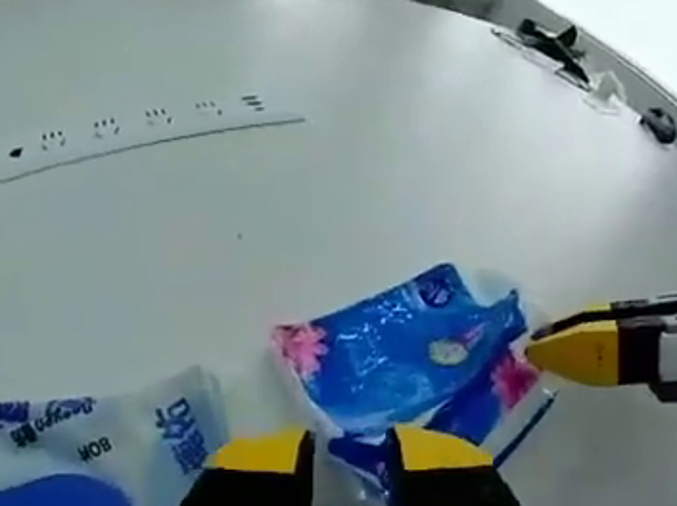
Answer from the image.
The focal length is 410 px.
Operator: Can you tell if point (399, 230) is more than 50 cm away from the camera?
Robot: no
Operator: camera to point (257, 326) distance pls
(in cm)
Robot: 18.4 cm
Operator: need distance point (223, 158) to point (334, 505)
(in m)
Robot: 0.217 m
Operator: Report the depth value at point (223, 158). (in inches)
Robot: 10.2 in
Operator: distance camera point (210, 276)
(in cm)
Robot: 19.5 cm
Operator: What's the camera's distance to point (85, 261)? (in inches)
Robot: 7.0 in
